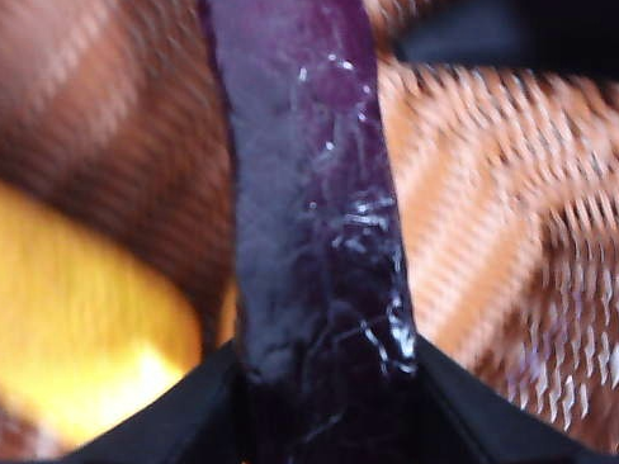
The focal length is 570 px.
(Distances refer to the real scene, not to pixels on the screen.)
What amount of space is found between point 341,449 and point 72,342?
112 millimetres

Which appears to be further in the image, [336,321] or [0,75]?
[0,75]

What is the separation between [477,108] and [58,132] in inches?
5.88

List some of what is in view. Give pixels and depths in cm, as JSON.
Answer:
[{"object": "yellow corn", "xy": [27, 294], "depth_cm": 17.5}, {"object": "eggplant", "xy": [311, 245], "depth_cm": 9.9}]

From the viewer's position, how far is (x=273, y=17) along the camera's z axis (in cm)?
10.8

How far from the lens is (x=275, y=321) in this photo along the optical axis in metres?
0.10

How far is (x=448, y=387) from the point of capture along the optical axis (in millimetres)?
96

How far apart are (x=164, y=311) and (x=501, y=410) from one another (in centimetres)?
12.8

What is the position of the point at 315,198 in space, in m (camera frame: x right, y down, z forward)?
(0.001, -0.006, 0.100)

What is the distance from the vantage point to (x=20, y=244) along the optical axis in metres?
0.18

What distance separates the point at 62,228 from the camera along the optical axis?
185 mm

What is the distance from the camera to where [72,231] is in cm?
18.8

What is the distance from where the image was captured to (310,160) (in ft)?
0.33

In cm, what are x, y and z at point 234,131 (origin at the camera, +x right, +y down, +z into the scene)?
(-1.4, -1.8, 10.6)

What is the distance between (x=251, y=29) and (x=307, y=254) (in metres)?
0.04

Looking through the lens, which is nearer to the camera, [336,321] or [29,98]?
[336,321]

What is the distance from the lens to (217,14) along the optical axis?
0.358 ft

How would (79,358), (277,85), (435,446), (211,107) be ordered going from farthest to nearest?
(211,107)
(79,358)
(277,85)
(435,446)
